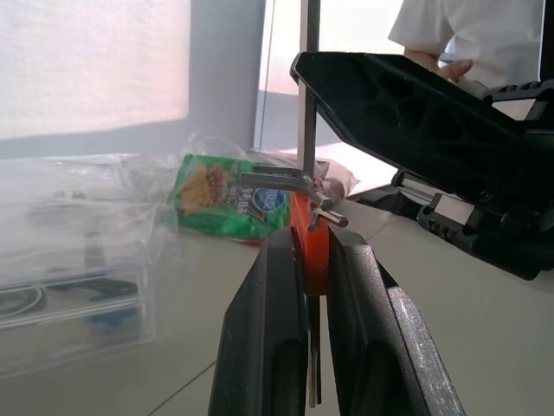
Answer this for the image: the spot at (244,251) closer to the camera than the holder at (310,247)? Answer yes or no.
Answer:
No.
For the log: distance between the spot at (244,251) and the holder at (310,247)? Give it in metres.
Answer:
0.400
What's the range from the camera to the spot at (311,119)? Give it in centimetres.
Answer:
9.6
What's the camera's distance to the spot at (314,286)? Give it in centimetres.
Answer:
8.2
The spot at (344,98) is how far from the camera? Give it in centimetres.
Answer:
9.0
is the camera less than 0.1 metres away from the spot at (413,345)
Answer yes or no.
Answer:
Yes.
